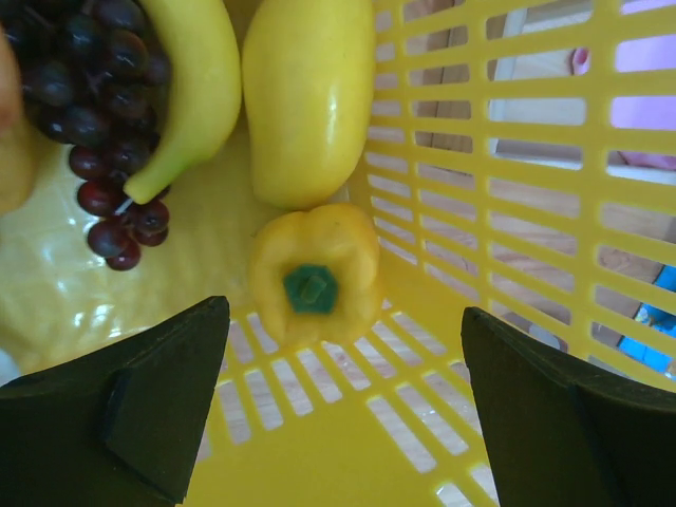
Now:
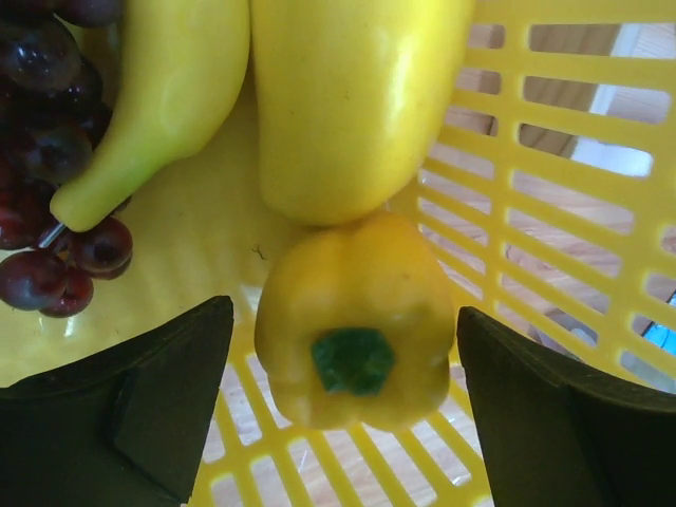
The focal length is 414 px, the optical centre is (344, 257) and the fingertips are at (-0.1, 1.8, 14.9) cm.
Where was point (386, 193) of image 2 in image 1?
[333, 184]
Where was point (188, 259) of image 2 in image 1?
[206, 240]
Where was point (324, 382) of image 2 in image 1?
[293, 306]
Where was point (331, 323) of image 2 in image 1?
[293, 260]
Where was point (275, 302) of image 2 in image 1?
[256, 249]
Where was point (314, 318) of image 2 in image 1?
[283, 259]
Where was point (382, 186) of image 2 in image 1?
[329, 177]
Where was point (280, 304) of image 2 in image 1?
[258, 249]
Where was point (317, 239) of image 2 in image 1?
[288, 214]
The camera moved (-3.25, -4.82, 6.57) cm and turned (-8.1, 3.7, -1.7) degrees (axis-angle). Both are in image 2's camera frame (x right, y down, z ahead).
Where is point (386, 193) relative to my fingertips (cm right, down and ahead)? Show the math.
Same point in image 1: (333, 184)
Lens distortion: small
With the camera's turn undone = (333, 184) rotated by (8.1, -3.7, 1.7) degrees = (308, 121)
Parallax in x = 308 − 386 = -78 px
Pixels from centre = 308 − 344 = -36 px
Depth = (focal length × move right − pixels from centre × move ahead) ÷ parallax = (414 × (-3.25) − (-36) × 6.57) ÷ (-78) = (-1345.5 − (-236.52)) ÷ (-78) = -1108.98 ÷ (-78) = 14.2 cm
Right of the camera = (x − centre x) × depth ÷ focal length = (386 − 344) × 14.2 ÷ 414 = 1.4 cm
Down from the camera = (y − centre y) × depth ÷ focal length = (193 − 257) × 14.2 ÷ 414 = -2.2 cm
Offset = (right, down, depth) − fingertips = (1.4, -2.2, 14.2) − (-0.1, 1.8, 14.9) = (1.5, -4.0, -0.7) cm
Between the fingers? no
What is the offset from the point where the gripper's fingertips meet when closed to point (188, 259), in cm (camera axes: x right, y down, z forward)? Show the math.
Same point in image 1: (206, 240)
Lens distortion: small
With the camera's turn undone = (206, 240) rotated by (8.1, -3.7, 1.7) degrees = (174, 175)
Parallax in y = 175 − 259 = -84 px
Pixels from centre = 175 − 257 = -82 px
Depth = (focal length × move down − pixels from centre × move ahead) ÷ parallax = (414 × (-4.82) − (-82) × 6.57) ÷ (-84) = (-1995.48 − (-538.74)) ÷ (-84) = -1456.74 ÷ (-84) = 17.3 cm
Right of the camera = (x − centre x) × depth ÷ focal length = (188 − 344) × 17.3 ÷ 414 = -6.5 cm
Down from the camera = (y − centre y) × depth ÷ focal length = (259 − 257) × 17.3 ÷ 414 = 0.1 cm
Offset = (right, down, depth) − fingertips = (-6.5, 0.1, 17.3) − (-0.1, 1.8, 14.9) = (-6.4, -1.7, 2.4) cm
Between the fingers? no
